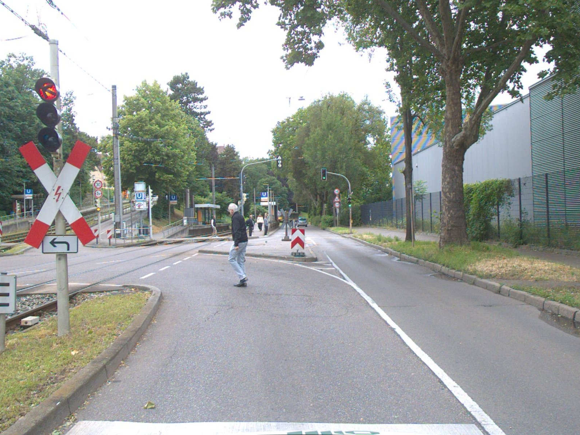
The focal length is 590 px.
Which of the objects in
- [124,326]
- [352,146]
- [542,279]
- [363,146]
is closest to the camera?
[124,326]

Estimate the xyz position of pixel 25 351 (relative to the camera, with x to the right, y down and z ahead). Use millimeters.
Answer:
(-2883, 1393, 6464)

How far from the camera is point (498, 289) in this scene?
497 inches

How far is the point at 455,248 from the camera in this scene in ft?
61.1

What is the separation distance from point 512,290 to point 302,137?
6526cm

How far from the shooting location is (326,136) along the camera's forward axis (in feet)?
225

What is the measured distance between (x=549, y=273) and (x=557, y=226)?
10.4 meters

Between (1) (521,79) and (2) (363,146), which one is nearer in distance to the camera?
(1) (521,79)

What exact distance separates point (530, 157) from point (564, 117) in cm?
510

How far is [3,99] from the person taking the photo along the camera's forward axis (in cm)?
6775

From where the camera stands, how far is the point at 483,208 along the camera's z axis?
2745cm

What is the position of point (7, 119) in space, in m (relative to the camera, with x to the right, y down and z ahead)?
(-36.62, -12.17, 76.69)

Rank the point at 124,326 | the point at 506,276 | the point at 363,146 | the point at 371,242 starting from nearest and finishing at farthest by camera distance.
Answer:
the point at 124,326
the point at 506,276
the point at 371,242
the point at 363,146

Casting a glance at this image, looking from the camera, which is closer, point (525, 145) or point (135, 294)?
point (135, 294)

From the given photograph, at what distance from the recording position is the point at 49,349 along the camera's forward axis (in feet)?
21.3

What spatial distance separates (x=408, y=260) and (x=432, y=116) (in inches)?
284

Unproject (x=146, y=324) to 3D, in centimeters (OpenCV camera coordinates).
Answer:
(-189, 135, 779)

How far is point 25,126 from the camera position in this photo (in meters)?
74.8

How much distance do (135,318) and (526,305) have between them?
6.89 meters

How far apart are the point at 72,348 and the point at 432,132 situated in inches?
878

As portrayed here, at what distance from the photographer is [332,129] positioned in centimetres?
6754

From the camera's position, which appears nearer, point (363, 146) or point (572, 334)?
point (572, 334)

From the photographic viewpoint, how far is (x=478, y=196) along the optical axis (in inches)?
1078
